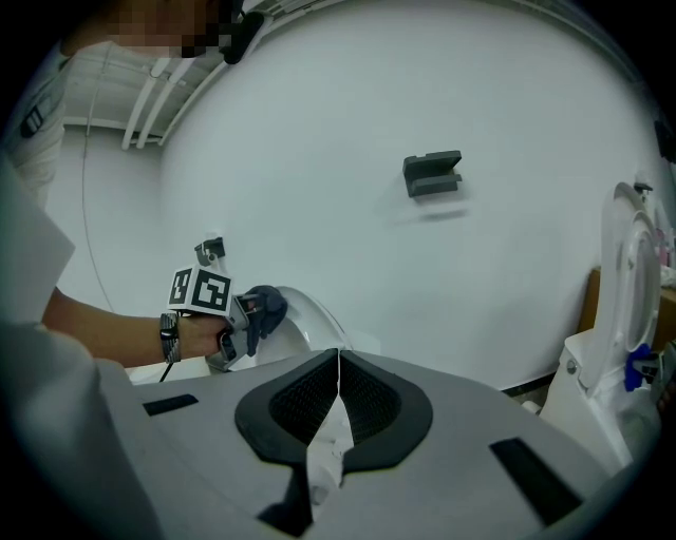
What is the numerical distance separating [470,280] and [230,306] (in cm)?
65.9

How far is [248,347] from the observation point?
0.806 feet

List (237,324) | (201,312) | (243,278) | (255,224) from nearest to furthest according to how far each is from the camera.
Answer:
(201,312) < (237,324) < (255,224) < (243,278)

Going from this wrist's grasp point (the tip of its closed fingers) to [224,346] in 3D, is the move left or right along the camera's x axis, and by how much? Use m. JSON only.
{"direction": "left", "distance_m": 0.171}

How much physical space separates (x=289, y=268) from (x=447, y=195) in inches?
25.69

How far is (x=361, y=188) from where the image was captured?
0.511 m

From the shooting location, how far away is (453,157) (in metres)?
0.332

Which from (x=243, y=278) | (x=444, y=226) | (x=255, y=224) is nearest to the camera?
(x=444, y=226)

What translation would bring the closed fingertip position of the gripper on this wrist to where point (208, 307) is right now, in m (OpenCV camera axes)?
(-0.172, -0.004, 0.069)

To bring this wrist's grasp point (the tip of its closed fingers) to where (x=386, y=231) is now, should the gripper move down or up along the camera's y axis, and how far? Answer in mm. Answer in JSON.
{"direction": "up", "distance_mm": 188}

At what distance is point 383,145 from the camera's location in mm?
453

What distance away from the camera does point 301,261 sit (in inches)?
25.17

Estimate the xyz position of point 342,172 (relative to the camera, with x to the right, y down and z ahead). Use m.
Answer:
(0.004, -0.355, 0.517)

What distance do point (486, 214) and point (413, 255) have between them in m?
0.291

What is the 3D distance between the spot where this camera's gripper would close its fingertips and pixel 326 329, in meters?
0.207

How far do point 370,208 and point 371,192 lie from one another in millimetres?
55

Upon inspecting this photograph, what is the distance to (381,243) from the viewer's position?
20.90 inches

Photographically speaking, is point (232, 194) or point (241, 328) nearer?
point (241, 328)

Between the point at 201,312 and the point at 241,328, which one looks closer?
the point at 201,312

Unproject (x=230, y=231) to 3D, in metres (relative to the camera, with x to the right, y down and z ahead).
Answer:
(-0.592, -0.214, 0.739)

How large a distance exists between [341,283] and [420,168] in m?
0.475

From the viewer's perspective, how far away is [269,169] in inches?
23.51

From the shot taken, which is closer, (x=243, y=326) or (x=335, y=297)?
(x=243, y=326)

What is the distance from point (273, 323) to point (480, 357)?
0.777 meters

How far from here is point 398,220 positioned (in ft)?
1.638

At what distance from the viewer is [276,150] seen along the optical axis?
570mm

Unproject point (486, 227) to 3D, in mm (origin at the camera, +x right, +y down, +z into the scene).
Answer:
(478, -146, 410)
